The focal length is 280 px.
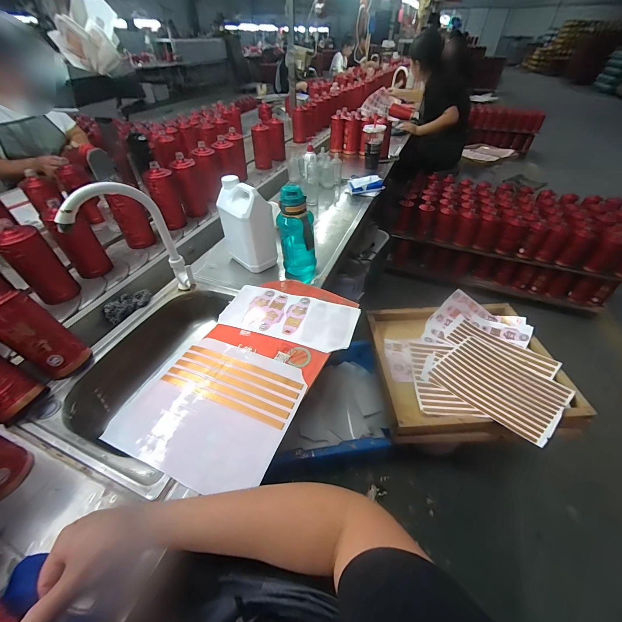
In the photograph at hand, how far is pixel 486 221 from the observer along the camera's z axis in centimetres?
153.5

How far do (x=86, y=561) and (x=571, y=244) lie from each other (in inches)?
78.31

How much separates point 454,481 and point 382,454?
0.263 m

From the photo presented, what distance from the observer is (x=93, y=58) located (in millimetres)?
781

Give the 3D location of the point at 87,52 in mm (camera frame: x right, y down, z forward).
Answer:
(-608, -705, 766)

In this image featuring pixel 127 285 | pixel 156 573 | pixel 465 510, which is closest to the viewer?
pixel 156 573

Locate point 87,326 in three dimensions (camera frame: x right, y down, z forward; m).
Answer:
(-0.521, 0.036, 0.655)

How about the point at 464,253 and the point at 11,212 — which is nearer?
the point at 11,212

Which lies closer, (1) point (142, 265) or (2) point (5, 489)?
(2) point (5, 489)

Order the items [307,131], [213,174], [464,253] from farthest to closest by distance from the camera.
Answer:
[307,131]
[464,253]
[213,174]

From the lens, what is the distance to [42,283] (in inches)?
30.96

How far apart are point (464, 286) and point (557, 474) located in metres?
1.129

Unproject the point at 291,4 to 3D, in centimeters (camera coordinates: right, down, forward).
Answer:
(-11.9, -187.2, 171.8)

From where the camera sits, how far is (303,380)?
55.3cm

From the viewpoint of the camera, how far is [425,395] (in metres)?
0.755

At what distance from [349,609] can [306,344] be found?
444mm

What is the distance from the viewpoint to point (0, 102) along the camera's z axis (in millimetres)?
1548

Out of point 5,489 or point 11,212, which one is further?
point 11,212

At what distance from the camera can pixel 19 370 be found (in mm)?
538

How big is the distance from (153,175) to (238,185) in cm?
39.4

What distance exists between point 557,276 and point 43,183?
7.644 ft

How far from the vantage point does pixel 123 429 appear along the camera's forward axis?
0.489m

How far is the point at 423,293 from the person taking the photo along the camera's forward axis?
6.548ft
